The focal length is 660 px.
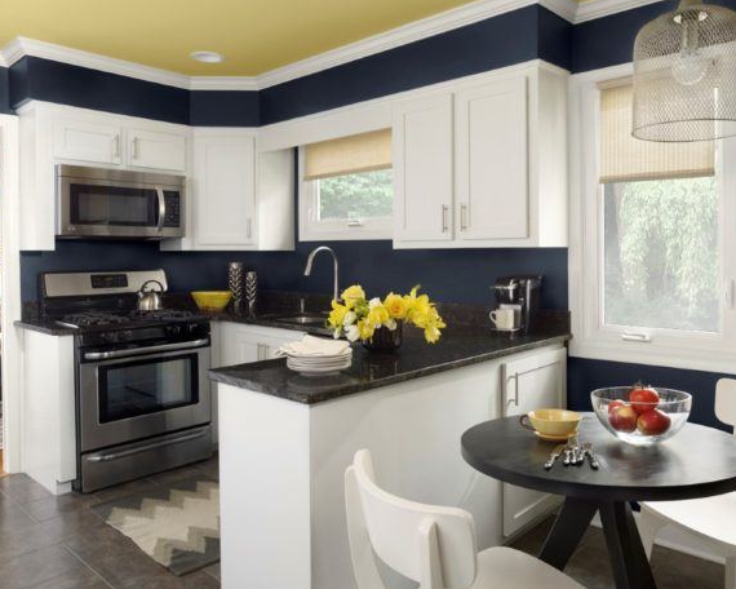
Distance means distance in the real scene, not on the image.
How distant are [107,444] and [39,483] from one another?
49 centimetres

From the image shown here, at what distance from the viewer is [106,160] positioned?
4046 millimetres

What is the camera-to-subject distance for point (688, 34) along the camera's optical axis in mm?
1694

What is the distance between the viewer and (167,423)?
391cm

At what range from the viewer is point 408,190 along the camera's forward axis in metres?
3.52

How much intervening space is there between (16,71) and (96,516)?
2.57 meters

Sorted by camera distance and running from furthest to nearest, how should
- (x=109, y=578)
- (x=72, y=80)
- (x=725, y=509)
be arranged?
(x=72, y=80)
(x=109, y=578)
(x=725, y=509)

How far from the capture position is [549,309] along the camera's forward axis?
3320mm

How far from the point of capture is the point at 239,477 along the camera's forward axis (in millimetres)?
2104

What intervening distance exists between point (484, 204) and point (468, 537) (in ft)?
7.36

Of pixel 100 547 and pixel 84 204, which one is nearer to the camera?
pixel 100 547

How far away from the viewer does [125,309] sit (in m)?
4.37

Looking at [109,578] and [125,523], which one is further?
[125,523]

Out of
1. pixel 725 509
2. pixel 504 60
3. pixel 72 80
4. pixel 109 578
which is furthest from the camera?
pixel 72 80

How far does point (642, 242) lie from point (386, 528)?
2319 mm

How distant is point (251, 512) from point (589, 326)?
1.92m

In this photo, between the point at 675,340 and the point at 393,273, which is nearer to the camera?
the point at 675,340

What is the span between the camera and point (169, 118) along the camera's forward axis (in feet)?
14.5

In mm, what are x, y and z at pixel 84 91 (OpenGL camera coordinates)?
(-1686, 1207, -3972)

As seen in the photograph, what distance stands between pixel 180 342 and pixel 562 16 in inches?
108

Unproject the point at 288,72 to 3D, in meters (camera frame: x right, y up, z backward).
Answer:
(-0.51, 1.42, -4.29)

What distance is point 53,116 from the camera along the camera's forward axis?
3.81 meters

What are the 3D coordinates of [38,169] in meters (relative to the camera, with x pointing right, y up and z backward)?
(-1.88, 0.71, -3.79)
